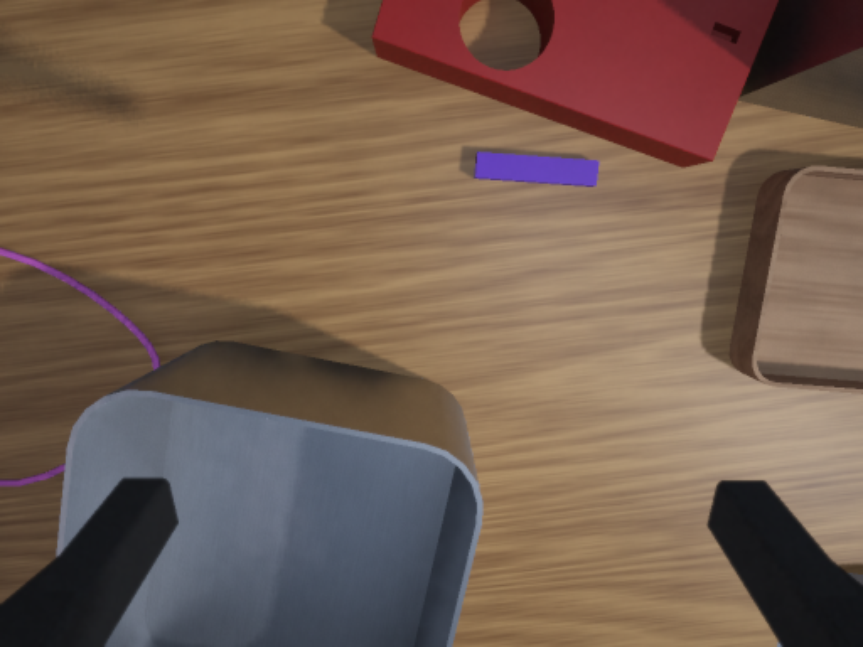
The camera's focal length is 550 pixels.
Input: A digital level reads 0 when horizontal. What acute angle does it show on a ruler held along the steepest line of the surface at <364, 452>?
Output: 0°.
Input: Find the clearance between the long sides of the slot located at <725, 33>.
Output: 6mm.
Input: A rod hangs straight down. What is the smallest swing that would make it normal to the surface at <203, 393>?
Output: 88°.
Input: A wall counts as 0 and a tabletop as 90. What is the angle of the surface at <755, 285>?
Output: 0°.
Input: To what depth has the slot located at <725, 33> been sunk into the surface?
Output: 8mm.
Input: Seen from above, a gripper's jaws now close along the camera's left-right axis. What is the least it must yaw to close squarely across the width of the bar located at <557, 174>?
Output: 82°.
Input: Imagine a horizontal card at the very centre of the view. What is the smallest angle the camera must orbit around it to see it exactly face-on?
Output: 10°.
